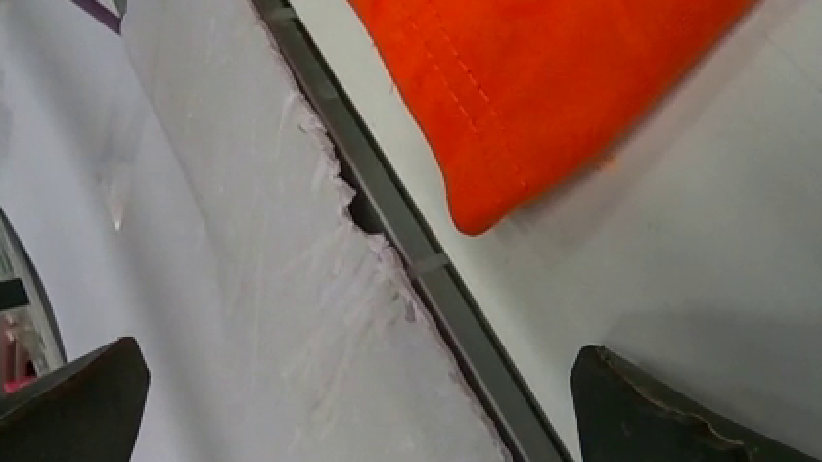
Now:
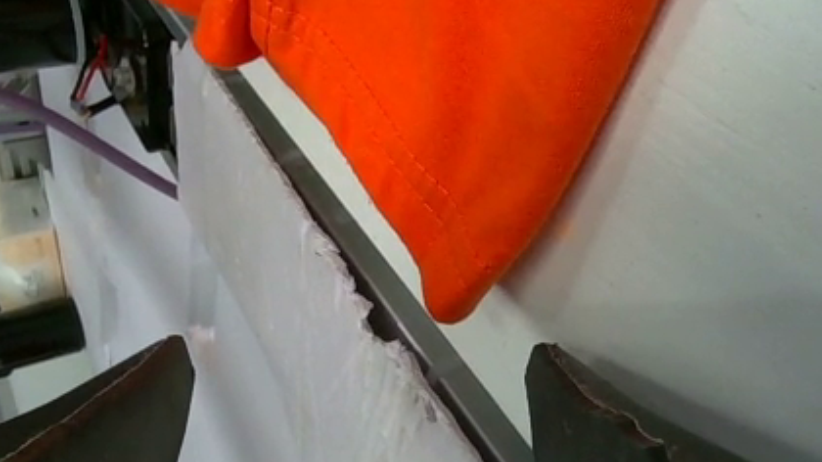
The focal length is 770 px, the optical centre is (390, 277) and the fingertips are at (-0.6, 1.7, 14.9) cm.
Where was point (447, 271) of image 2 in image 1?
[478, 181]
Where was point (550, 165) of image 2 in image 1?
[623, 96]
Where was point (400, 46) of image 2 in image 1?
out of view
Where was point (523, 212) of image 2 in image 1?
[581, 138]
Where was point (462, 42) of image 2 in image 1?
out of view
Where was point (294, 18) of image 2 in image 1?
out of view
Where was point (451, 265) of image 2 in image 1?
[484, 177]
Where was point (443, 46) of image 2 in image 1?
out of view
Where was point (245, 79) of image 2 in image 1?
out of view
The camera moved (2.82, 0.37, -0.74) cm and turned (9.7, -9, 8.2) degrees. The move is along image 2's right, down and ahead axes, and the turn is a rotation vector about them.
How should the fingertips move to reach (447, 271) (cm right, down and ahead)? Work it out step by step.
Same point in image 1: (478, 181)
Lens distortion: small
With the camera's turn undone = (478, 181) rotated by (-9.7, 9, -8.2) degrees = (597, 290)
Disparity in x = 597 - 447 = 150 px
Pixels from centre = 597 - 390 = 207 px
Depth = (focal length * move right - pixels from centre * move ahead) / disparity = (770 * 2.82 - 207 * (-0.74)) / 150 = (2171.4 - (-153.18)) / 150 = 2324.58 / 150 = 15.5 cm
Right of the camera = (x - centre x) * depth / focal length = (447 - 390) * 15.5 / 770 = 1.1 cm
Down from the camera = (y - centre y) * depth / focal length = (271 - 277) * 15.5 / 770 = -0.1 cm
From the fingertips = (right, down, depth) - fingertips = (1.1, -0.1, 15.5) - (-0.6, 1.7, 14.9) = (1.7, -1.8, 0.6) cm
Between the fingers? no
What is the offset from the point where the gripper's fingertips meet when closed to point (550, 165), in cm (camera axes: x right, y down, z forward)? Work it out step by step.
Same point in image 1: (623, 96)
Lens distortion: small
With the camera's turn undone = (623, 96) rotated by (-9.7, 9, -8.2) degrees = (733, 182)
Disparity in x = 733 - 550 = 183 px
Pixels from centre = 733 - 390 = 343 px
Depth = (focal length * move right - pixels from centre * move ahead) / disparity = (770 * 2.82 - 343 * (-0.74)) / 183 = (2171.4 - (-253.82)) / 183 = 2425.22 / 183 = 13.3 cm
Right of the camera = (x - centre x) * depth / focal length = (550 - 390) * 13.3 / 770 = 2.8 cm
Down from the camera = (y - centre y) * depth / focal length = (165 - 277) * 13.3 / 770 = -1.9 cm
From the fingertips = (right, down, depth) - fingertips = (2.8, -1.9, 13.3) - (-0.6, 1.7, 14.9) = (3.4, -3.6, -1.6) cm
Between the fingers? no
